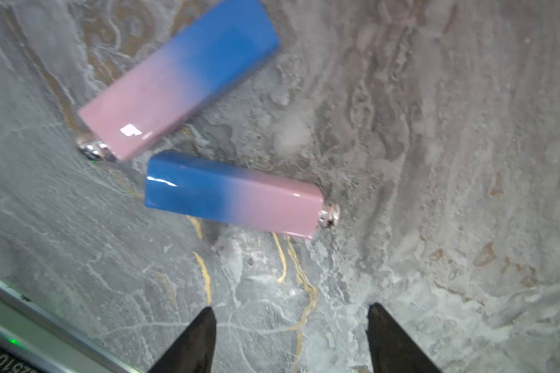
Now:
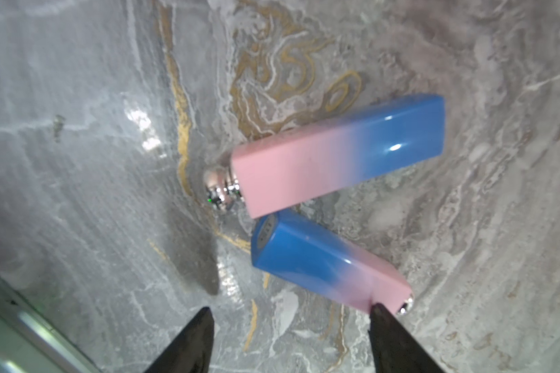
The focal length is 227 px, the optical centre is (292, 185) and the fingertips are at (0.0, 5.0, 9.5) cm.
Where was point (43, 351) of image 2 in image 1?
[49, 329]
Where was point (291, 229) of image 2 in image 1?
[162, 161]
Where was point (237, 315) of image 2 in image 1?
[187, 270]
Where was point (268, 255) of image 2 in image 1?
[155, 193]
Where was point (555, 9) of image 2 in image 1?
out of view
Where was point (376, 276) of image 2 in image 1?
[272, 190]
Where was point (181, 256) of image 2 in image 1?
[113, 223]
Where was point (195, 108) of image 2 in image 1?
[66, 86]
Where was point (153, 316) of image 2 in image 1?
[114, 283]
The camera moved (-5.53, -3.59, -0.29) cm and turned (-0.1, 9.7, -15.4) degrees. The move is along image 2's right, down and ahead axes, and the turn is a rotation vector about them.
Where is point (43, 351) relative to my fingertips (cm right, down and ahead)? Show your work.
Match in image 1: (49, 329)
Lens distortion: small
With the camera's turn undone = (49, 329) rotated by (0.1, -9.7, 15.4) degrees = (-94, 272)
Shift in x = -94 - 43 = -137 px
Pixels from centre = -94 - 292 = -386 px
Depth = (focal length × move right - pixels from centre × move ahead) / shift = (227 × (-5.53) - (-386) × (-0.29)) / (-137) = (-1255.31 - 111.94) / (-137) = -1367.25 / (-137) = 10.0 cm
Right of the camera ≈ -11.0 cm
Down from the camera ≈ 6.9 cm
Offset = (right, down, depth) - fingertips = (-11.0, 6.9, 10.0) - (0.0, 5.0, 9.5) = (-11.0, 1.9, 0.5) cm
Would the fingertips close on that exact spot? no
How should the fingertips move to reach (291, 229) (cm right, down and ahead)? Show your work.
Match in image 1: (162, 161)
Lens distortion: small
With the camera's turn undone = (162, 161) rotated by (0.1, -9.7, 15.4) degrees = (118, 114)
Shift in x = 118 - 291 = -173 px
Pixels from centre = 118 - 292 = -174 px
Depth = (focal length × move right - pixels from centre × move ahead) / shift = (227 × (-5.53) - (-174) × (-0.29)) / (-173) = (-1255.31 - 50.46) / (-173) = -1305.77 / (-173) = 7.5 cm
Right of the camera = (x - centre x) × depth / focal length = (291 - 292) × 7.5 / 227 = 0.0 cm
Down from the camera = (y - centre y) × depth / focal length = (229 - 185) × 7.5 / 227 = 1.5 cm
Offset = (right, down, depth) - fingertips = (0.0, 1.5, 7.5) - (0.0, 5.0, 9.5) = (0.0, -3.5, -2.0) cm
Would the fingertips close on that exact spot? no
